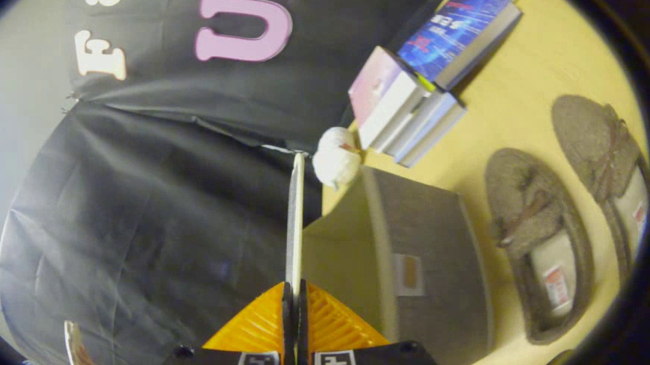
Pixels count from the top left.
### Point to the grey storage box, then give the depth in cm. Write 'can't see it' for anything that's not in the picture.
(412, 264), 18 centimetres

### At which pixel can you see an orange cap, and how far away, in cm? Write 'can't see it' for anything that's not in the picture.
can't see it

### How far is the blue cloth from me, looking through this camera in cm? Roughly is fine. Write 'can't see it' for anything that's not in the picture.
can't see it

